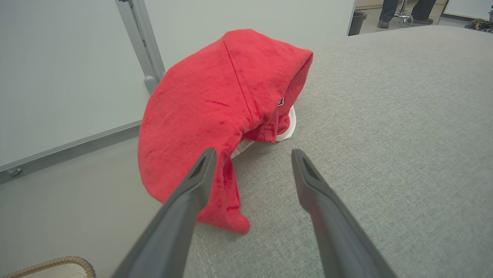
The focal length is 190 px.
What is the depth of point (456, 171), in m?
0.168
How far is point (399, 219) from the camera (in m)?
0.143
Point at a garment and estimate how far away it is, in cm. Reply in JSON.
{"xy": [213, 108], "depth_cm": 14.5}
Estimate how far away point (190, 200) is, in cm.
7.7
